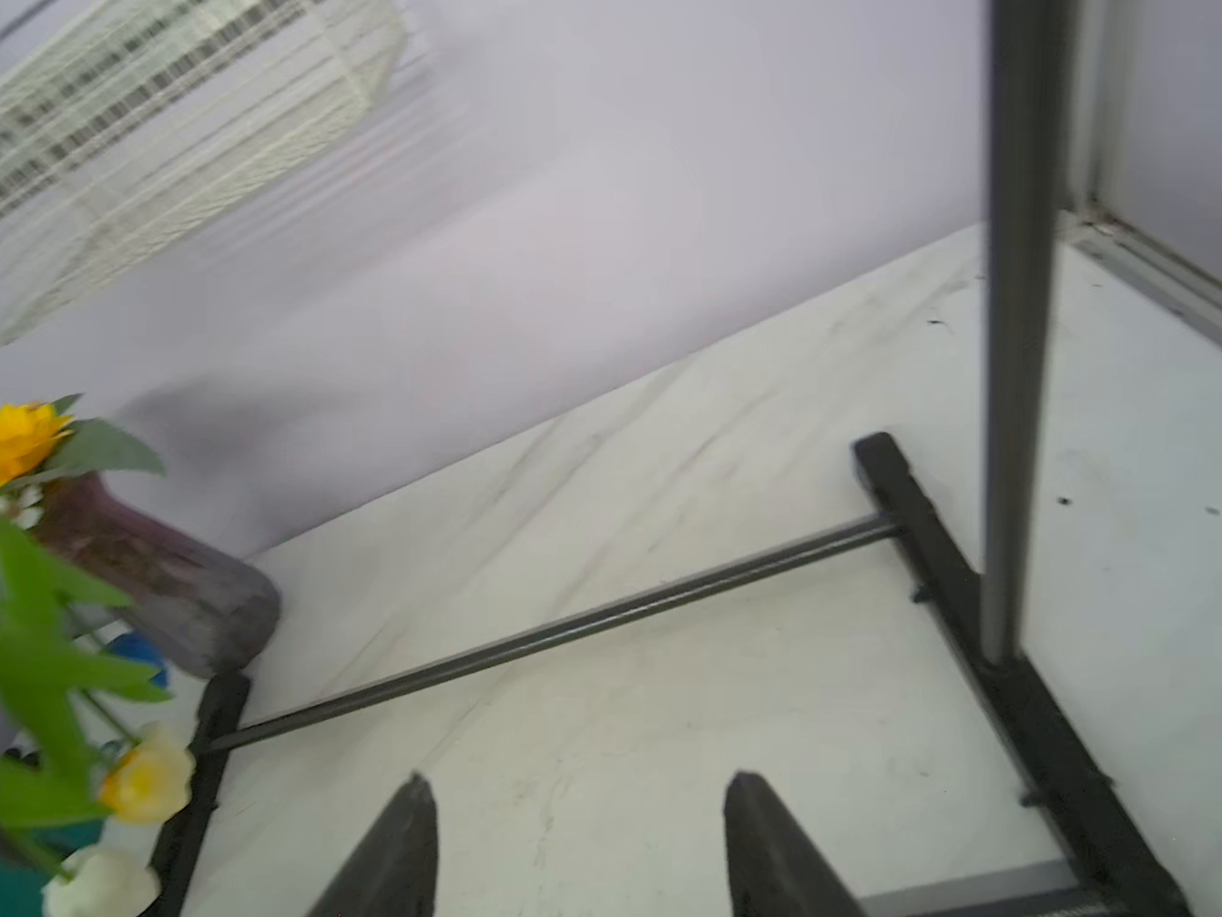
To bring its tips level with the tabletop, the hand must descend twenty-seven centimetres.
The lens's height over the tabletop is thirty-seven centimetres.
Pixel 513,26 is twenty-nine centimetres above the tabletop.
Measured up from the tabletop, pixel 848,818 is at zero centimetres.
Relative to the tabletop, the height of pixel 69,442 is twenty-four centimetres.
